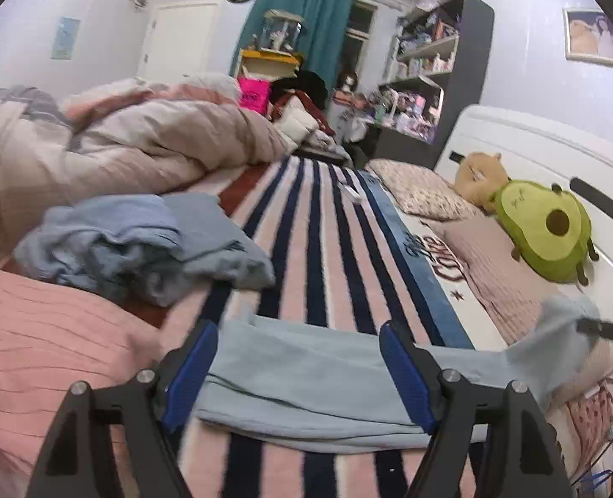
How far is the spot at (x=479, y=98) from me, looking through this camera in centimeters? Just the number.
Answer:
115.9
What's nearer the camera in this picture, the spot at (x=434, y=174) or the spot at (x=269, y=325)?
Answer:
spot at (x=269, y=325)
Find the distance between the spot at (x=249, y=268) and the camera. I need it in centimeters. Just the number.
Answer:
35.6
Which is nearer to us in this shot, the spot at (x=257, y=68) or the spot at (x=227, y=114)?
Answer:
spot at (x=227, y=114)
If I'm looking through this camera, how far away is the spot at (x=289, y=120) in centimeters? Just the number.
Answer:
176.5
